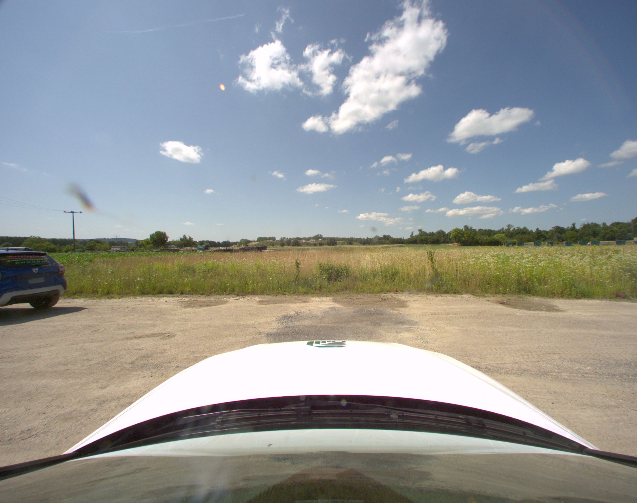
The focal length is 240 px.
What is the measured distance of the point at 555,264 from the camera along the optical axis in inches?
360

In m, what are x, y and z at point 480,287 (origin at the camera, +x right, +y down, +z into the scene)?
(5.14, 1.21, 7.79)

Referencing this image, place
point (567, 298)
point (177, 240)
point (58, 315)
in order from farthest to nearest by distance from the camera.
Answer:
point (177, 240) > point (567, 298) > point (58, 315)

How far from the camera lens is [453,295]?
7.25 metres

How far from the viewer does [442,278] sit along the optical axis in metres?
8.30

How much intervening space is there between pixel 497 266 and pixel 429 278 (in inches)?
146

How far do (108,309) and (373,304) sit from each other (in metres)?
7.18

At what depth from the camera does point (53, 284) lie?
618cm

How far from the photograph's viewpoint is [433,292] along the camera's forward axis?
765 cm

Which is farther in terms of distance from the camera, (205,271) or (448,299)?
(205,271)

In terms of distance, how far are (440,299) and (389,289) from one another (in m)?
1.65

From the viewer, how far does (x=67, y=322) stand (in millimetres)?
5169

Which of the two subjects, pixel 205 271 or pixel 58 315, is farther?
pixel 205 271

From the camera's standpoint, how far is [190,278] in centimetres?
882

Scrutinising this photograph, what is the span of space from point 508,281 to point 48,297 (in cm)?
1362

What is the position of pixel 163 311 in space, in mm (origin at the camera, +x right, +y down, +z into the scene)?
(-4127, 1565, 6181)

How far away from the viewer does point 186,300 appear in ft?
24.9

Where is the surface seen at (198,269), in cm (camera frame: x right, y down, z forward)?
(-515, 79, 990)

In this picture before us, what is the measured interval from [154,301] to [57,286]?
7.22 feet

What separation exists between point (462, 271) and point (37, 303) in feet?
44.6

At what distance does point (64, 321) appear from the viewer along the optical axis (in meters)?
5.18

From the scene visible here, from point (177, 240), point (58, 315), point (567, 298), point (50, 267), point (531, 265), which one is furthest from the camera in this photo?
point (177, 240)
